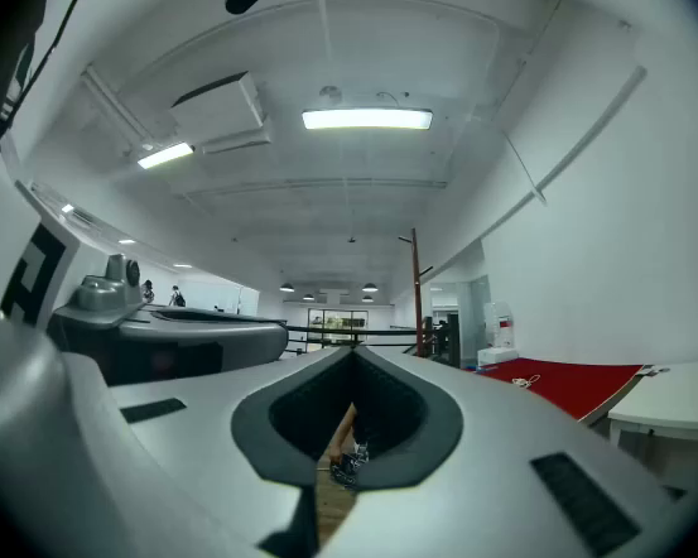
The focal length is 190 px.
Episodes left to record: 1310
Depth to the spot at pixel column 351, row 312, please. 6.2 metres.
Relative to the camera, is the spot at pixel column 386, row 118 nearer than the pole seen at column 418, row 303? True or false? False.
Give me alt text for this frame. A fisheye view across grey robot hardware into a white room with ceiling lights and a red-topped table.
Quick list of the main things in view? Grey robot parts, ceiling lights, a brown post, a red surface, a white table, a window
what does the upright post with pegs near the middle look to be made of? Probably wood
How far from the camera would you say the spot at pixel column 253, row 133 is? 1.4 metres.
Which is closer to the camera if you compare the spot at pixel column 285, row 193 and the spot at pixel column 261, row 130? The spot at pixel column 261, row 130.
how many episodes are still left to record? 1310 episodes
